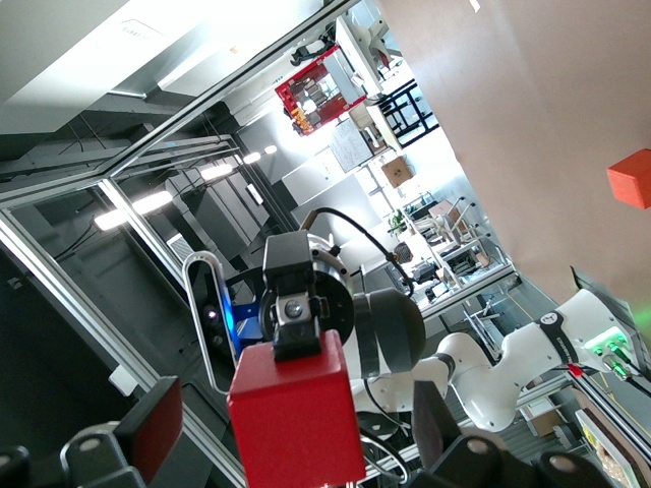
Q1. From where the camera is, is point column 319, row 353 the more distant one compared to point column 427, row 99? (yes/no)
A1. No.

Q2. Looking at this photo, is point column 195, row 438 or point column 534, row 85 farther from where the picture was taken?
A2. Point column 195, row 438.

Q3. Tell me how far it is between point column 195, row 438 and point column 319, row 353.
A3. 1167 millimeters.

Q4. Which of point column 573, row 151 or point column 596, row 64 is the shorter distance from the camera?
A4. Point column 596, row 64.

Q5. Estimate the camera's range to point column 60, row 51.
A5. 2456 millimeters.

